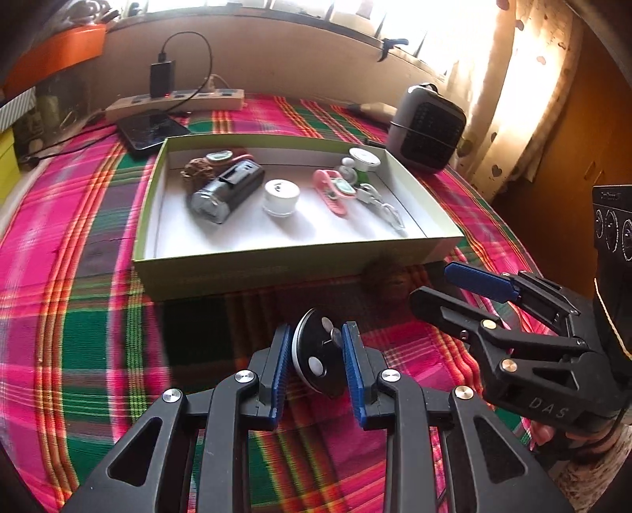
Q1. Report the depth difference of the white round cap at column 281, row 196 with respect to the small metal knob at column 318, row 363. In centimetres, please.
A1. ~6.7 centimetres

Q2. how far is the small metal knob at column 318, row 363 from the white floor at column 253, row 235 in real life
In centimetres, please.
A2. ~10.2 centimetres

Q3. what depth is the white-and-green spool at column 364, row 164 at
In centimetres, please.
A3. ~23.0 centimetres

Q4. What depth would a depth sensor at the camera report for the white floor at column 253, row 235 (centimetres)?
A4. ~16.8 centimetres

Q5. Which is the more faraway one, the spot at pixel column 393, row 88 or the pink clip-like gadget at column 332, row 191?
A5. the spot at pixel column 393, row 88

